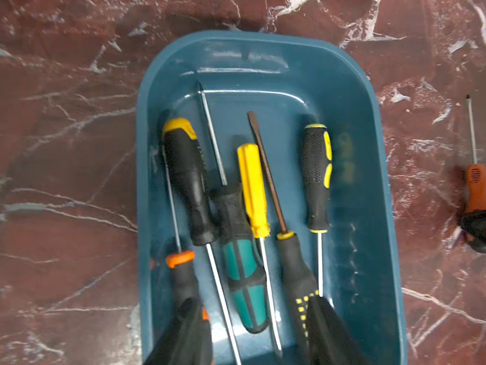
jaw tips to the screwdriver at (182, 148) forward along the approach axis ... 11.5 centimeters.
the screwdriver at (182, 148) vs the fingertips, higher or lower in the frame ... Higher.
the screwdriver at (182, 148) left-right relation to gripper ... Left.
